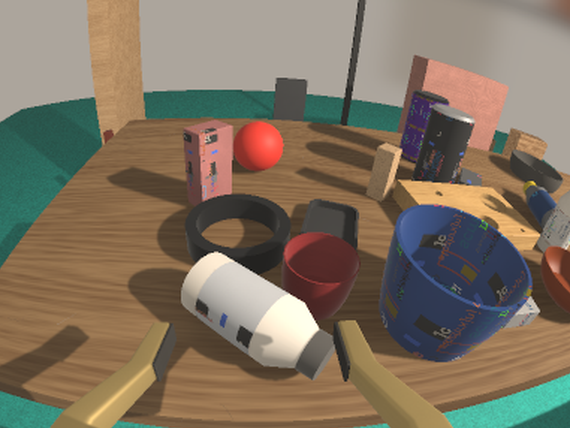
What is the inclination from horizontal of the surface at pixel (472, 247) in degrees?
84 deg.
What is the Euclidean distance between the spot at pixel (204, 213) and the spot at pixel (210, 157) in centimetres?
5.7 cm.
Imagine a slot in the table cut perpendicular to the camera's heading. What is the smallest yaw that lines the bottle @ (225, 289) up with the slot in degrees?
35 deg.
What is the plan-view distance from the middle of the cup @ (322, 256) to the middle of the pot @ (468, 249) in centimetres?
10.5 cm.
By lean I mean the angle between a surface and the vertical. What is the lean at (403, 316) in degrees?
9 deg.
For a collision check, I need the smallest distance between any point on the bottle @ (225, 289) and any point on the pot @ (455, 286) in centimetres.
5.1 cm.
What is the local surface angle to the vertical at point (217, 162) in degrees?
0 deg.
